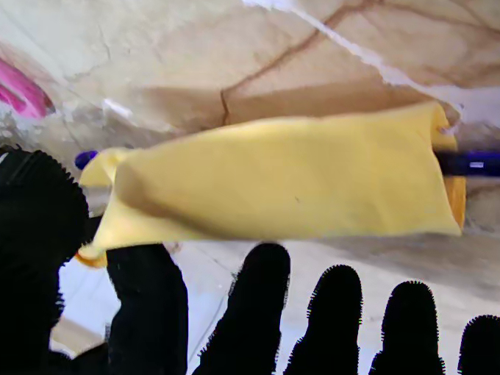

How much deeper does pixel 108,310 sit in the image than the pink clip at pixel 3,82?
526 mm
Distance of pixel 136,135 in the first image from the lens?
187 mm
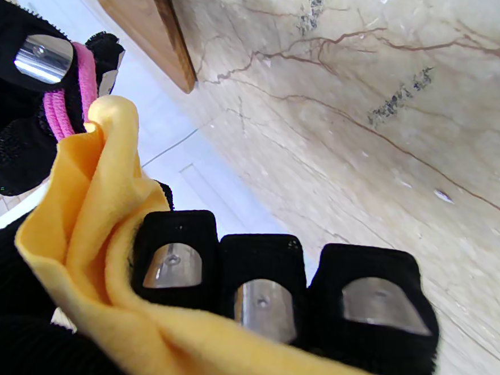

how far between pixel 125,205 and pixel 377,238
205 mm
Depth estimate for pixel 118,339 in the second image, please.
56 mm
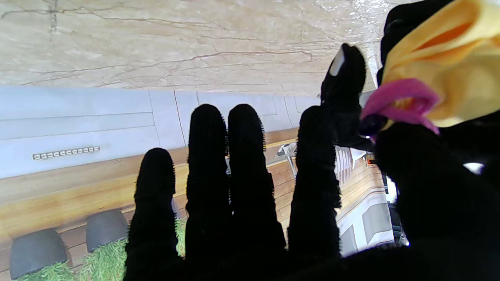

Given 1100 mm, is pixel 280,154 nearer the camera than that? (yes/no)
Yes
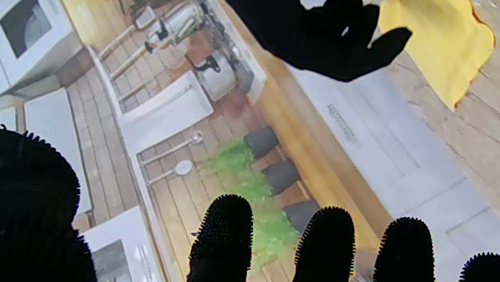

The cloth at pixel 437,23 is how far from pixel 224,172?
401 mm
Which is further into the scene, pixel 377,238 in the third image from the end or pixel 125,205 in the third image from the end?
Pixel 377,238 in the third image from the end
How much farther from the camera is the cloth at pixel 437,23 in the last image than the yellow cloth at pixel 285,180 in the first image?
272 mm
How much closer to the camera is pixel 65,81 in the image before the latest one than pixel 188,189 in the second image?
230 mm
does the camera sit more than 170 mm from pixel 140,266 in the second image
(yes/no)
No
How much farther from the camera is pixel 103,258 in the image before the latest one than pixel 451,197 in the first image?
223 mm
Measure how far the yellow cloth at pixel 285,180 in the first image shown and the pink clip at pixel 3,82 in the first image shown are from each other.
157 mm
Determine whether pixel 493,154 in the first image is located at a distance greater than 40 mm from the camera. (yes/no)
Yes
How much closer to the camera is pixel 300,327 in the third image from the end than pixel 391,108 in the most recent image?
571 mm
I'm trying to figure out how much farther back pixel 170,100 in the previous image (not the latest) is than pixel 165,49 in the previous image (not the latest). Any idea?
183 mm
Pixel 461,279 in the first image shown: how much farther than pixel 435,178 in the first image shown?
71 mm
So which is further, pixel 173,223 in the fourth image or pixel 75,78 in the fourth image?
Pixel 75,78 in the fourth image
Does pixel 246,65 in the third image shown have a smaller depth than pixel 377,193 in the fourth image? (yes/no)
Yes
